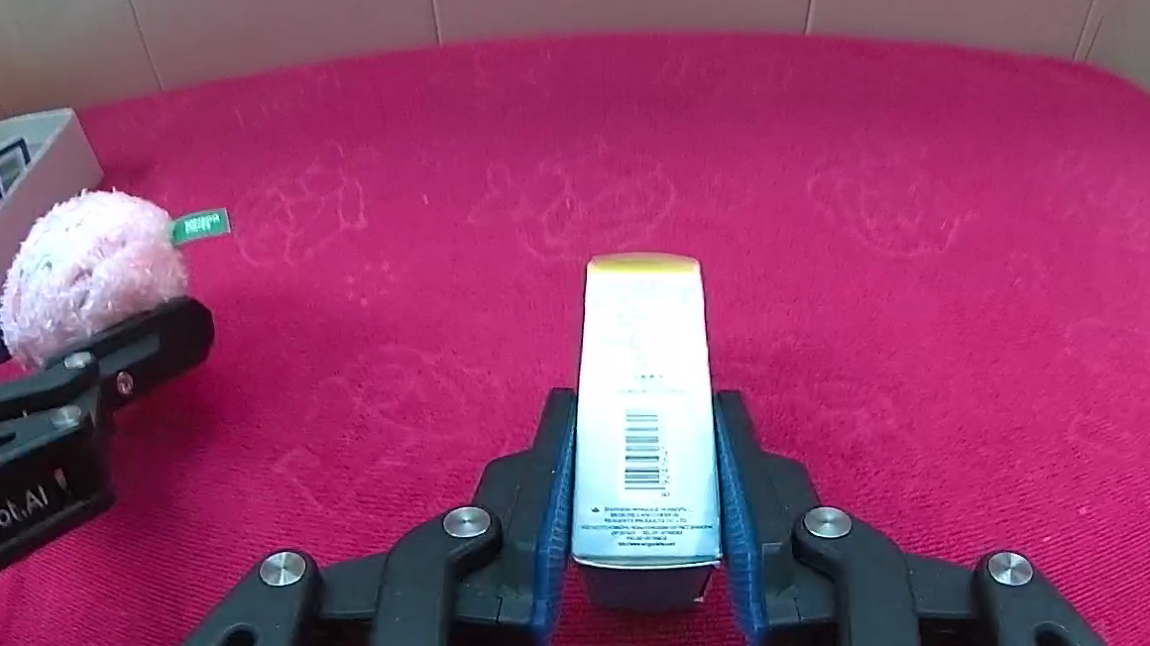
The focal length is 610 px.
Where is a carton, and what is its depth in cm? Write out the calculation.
Position in the image: (644, 400)
Endpoints: (576, 413), (713, 413)
Span in pixels = 713 − 576 = 137 px
Actual span ≈ 2.4 cm
Depth = focal length × actual span / span in pixels = 610 × 2.4 / 137 = 10.7 cm
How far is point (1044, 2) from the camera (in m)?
0.283
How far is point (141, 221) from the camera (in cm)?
11.7
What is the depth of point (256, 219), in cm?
20.0
